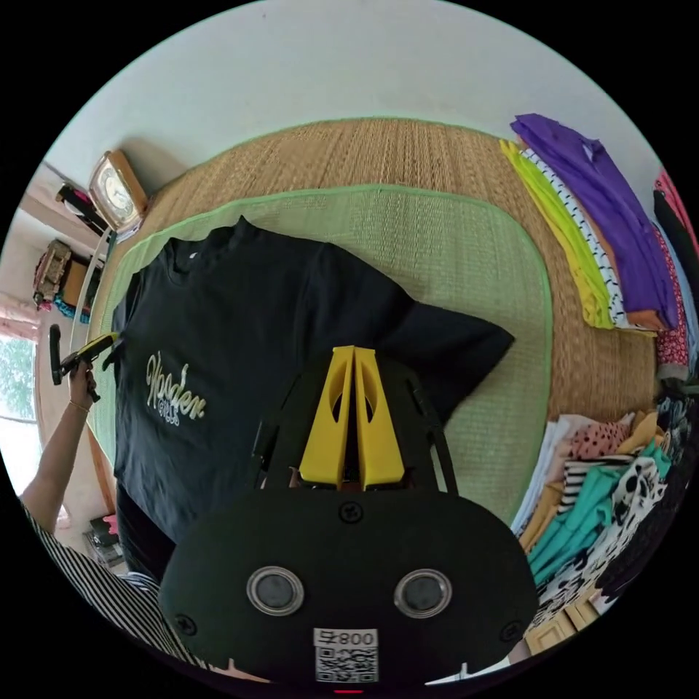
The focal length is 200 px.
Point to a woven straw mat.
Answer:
(408, 156)

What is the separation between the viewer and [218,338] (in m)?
0.242

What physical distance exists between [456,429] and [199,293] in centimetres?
39.0

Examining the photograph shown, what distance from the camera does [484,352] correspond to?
0.178 m

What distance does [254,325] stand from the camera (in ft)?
0.763

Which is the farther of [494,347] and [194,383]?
[194,383]

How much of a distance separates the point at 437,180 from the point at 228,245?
333 mm

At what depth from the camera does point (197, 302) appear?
0.257 m

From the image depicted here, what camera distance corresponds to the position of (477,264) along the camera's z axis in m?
0.198

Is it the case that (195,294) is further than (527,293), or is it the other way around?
(195,294)

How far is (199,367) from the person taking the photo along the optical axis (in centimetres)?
24.2

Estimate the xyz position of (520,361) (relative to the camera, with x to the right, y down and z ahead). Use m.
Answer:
(0.184, 0.007, 0.178)

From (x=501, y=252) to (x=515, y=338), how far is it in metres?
0.109

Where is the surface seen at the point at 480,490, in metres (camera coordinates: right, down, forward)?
(0.142, 0.150, 0.169)

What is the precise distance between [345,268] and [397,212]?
4.21 inches

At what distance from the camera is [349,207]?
235 mm

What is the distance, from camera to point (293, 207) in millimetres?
251
